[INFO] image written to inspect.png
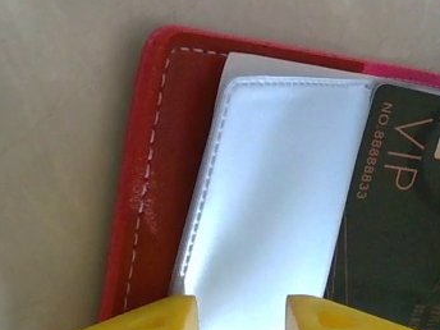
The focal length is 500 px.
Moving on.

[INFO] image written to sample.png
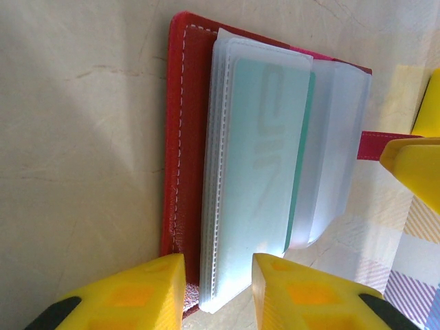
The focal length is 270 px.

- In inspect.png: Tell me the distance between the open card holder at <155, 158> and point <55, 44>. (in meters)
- 0.024 m
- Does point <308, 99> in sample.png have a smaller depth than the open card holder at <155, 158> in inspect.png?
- no
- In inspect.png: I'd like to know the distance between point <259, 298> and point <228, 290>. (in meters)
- 0.011 m
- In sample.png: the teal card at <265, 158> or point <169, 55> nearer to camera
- point <169, 55>
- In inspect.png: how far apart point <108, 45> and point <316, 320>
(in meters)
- 0.053 m
